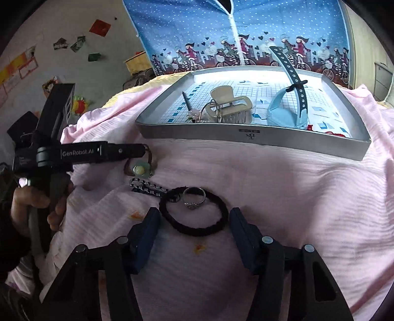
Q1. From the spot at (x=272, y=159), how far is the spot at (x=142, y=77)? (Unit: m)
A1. 1.395 meters.

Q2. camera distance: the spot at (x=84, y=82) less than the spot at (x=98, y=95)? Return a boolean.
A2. True

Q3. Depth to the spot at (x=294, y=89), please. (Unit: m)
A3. 0.114 meters.

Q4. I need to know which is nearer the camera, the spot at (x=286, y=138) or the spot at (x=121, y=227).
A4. The spot at (x=121, y=227).

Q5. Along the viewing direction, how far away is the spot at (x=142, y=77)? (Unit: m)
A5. 1.112 meters.

